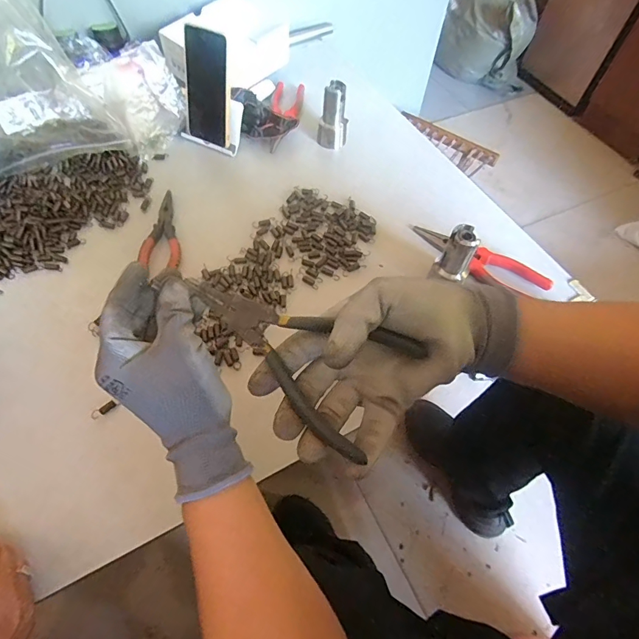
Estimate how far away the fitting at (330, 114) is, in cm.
67.6
